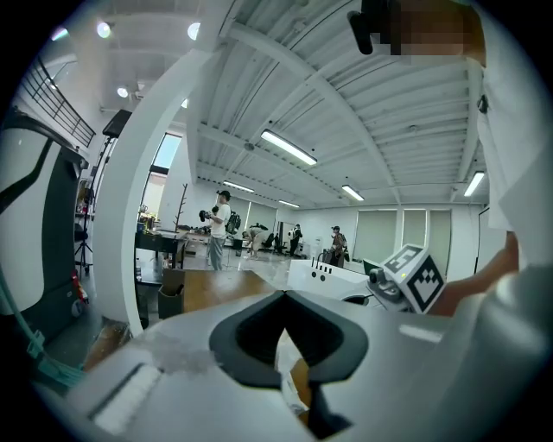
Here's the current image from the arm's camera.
(1) The spot at pixel x=306, y=253: more than 2 m from the lens or not? Write 1 for yes and 0 for no.
Solution: 1
(2) please estimate depth for the spot at pixel x=282, y=274
Give it in m.
Solution: 3.30
(3) Need the farther of the spot at pixel x=374, y=257 and the spot at pixel x=242, y=109 from the camera.
Solution: spot at pixel x=374, y=257
(4) I want to know how far the spot at pixel x=384, y=125 is from the camera. Give it in m.
Solution: 1.35
(5) Identify the one closer to the camera: the spot at pixel x=294, y=165 or the spot at pixel x=174, y=288.
Solution: spot at pixel x=174, y=288
(6) What distance separates the spot at pixel x=174, y=288 from the spot at pixel x=384, y=125? Give it in m.
Solution: 2.74
(7) Now find how far the spot at pixel x=282, y=274 is from the spot at pixel x=306, y=253. Give it in m.
Solution: 1.98
